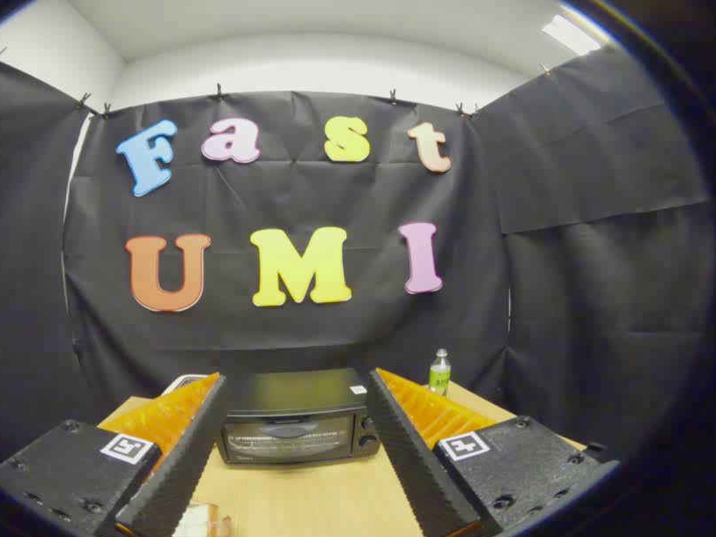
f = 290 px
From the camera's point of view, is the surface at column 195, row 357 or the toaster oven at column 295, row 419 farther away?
The surface at column 195, row 357
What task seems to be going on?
Possibly a tabletop manipulation task; the gripper is open and holds nothing.
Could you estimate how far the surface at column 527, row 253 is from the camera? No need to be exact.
1094 mm
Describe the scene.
An open gripper with orange and black fingers faces a light wooden table holding a black toaster oven and a bottle. Behind the table, black curtains hang on the walls, with colourful letters spelling "Fast UMI". A pale item is partly visible at the bottom edge, and another pale object is partly hidden behind the left finger.
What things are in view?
A black toaster oven, a bottle with green on it, a partly hidden pale object, a partly visible item at the bottom edge, colourful letters on a black curtain, and the gripper's two fingers.
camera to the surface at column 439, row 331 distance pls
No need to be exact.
1085 mm
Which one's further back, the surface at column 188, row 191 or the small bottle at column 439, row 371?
The surface at column 188, row 191
